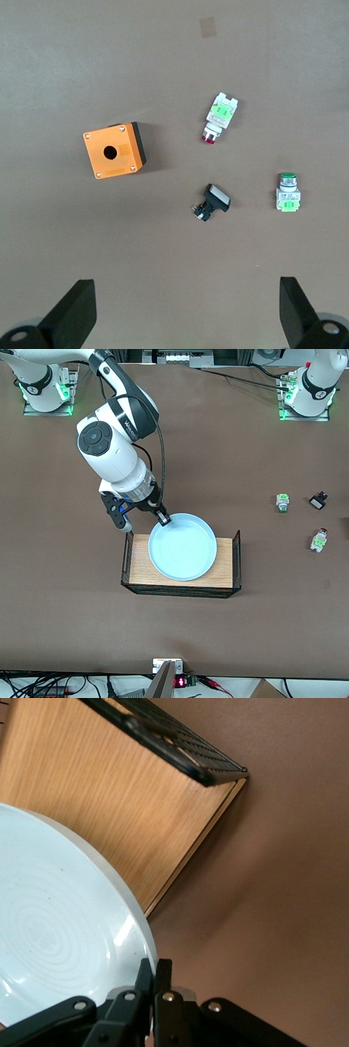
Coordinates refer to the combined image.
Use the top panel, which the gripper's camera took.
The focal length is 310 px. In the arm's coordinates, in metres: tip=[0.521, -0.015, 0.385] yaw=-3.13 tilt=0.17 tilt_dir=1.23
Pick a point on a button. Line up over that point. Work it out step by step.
Button: pixel (218, 117)
Spot straight below the gripper: (216, 147)
Error right in the image ≈ 0.006 m
Error up in the image ≈ 0.055 m
Image right, in the arm's axes = (cos(yaw), sin(yaw)) = (cos(-3.13), sin(-3.13)) = (-1.000, -0.012)
Image up, in the arm's axes = (-sin(yaw), cos(yaw)) = (0.012, -1.000)
Move = error right · image right + error up · image up = 0.006 · (-1.000, -0.012) + 0.055 · (0.012, -1.000) = (-0.005, -0.055) m
Goal = tip + move = (0.521, -0.015) + (-0.005, -0.055) = (0.516, -0.070) m
Length of the move = √((-0.005)² + (-0.055)²) = 0.055 m
Lined up to begin with (within 0.02 m)? 0.055 ≥ 0.02, so no
